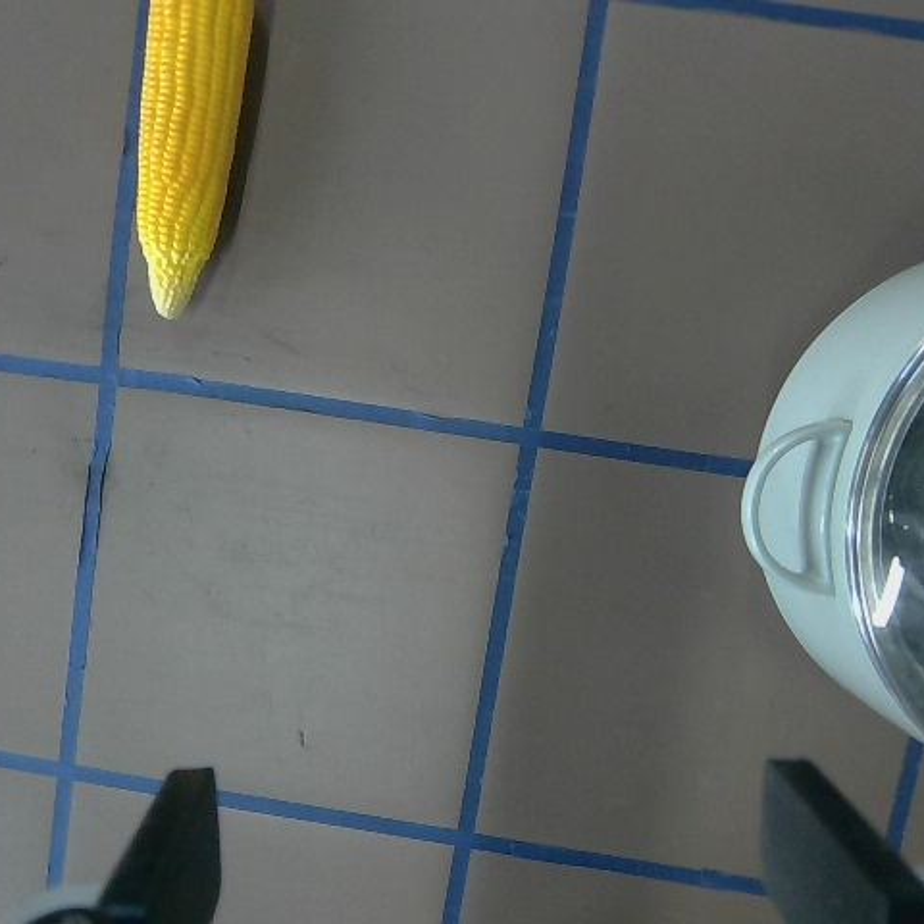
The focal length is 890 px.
<question>Gripper-to-corn at <191, 135> alignment offset, please. [centimeters]</question>
<answer>left by 12.3 cm / up by 19.1 cm</answer>
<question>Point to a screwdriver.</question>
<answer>screwdriver not visible</answer>
